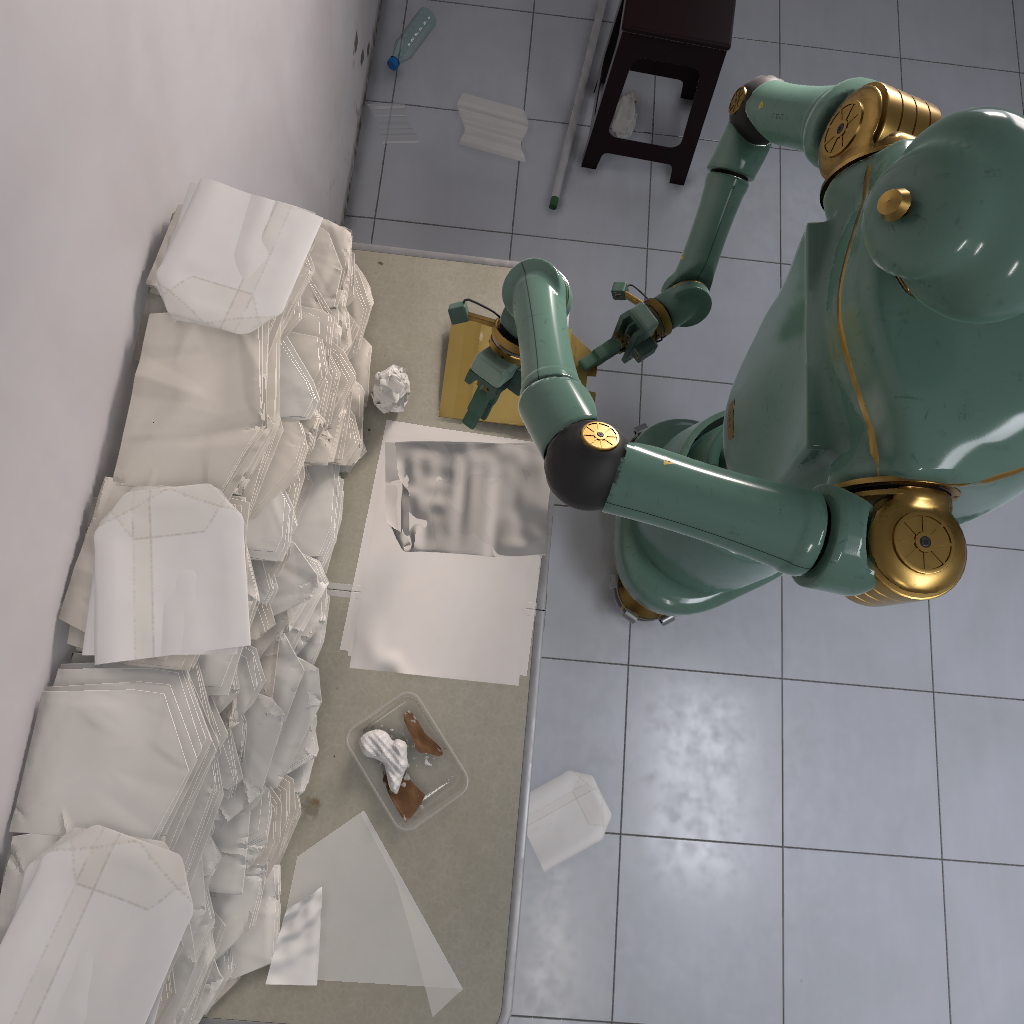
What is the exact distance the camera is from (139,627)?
808 millimetres

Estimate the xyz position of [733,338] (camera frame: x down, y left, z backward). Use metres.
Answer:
(-0.498, -0.636, -1.963)

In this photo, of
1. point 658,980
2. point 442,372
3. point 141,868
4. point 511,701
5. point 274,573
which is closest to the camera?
point 141,868

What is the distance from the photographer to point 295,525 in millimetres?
1021

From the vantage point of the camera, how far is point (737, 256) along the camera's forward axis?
2023 millimetres

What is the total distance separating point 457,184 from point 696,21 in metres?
0.744

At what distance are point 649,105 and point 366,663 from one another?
195.9 centimetres

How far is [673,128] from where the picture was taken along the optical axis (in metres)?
2.110

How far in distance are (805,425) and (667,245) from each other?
4.796ft

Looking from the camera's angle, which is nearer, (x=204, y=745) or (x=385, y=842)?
(x=204, y=745)

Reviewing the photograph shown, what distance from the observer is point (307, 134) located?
5.106 feet

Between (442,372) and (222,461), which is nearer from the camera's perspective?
(222,461)

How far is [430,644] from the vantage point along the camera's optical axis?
1040 millimetres

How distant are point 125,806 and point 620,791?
119.5 centimetres

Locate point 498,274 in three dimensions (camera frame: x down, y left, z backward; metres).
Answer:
(-0.412, 0.023, -1.186)

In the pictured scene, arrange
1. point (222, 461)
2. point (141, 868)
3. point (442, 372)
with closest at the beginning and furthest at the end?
point (141, 868) < point (222, 461) < point (442, 372)

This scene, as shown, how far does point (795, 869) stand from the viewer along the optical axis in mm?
1657

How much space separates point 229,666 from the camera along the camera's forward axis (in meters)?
0.878

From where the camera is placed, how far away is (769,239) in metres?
2.042

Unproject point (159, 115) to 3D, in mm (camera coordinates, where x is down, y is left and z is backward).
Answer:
(-536, 477, -925)

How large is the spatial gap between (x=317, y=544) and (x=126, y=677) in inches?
12.47

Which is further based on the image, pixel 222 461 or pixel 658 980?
pixel 658 980

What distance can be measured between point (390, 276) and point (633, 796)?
131.0cm
